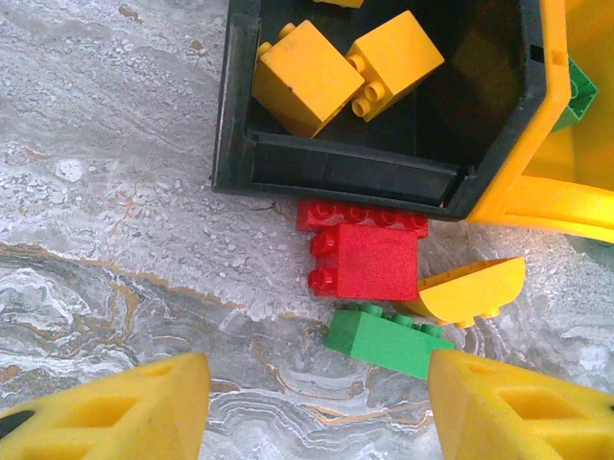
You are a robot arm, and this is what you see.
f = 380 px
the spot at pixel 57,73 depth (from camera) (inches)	6.6
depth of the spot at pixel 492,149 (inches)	6.2
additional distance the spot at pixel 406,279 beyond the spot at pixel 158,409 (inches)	4.0
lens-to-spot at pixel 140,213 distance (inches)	6.6
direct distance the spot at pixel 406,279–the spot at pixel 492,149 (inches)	2.6
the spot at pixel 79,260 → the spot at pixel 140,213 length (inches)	1.2
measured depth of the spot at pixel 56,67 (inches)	6.6
